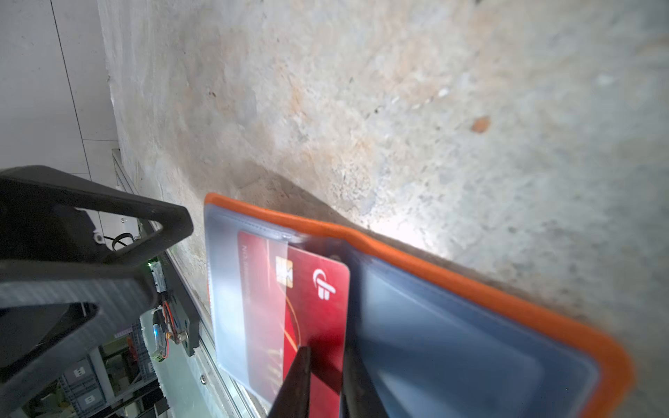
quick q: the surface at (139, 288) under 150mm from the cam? Yes.
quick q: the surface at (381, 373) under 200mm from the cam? Yes.
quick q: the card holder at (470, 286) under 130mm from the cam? Yes.
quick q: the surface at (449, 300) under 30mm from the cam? No.
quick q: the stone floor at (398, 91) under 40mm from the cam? No.
